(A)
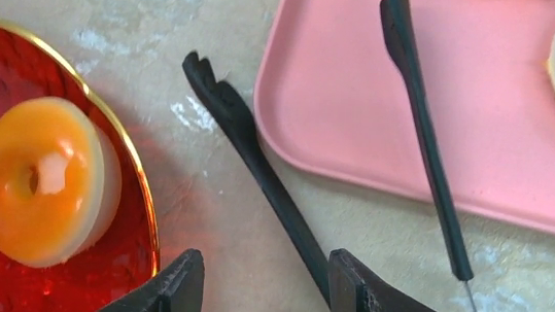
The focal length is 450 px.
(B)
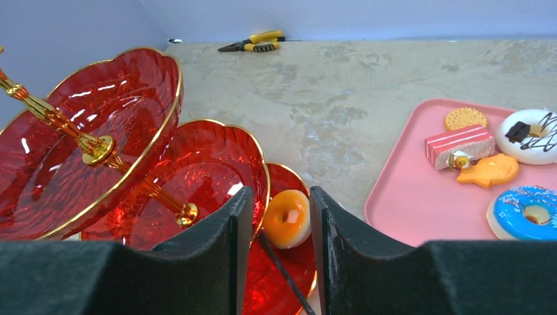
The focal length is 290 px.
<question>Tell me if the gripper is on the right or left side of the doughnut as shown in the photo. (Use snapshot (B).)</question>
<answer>Left.</answer>
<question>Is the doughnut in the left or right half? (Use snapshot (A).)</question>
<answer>Left.</answer>
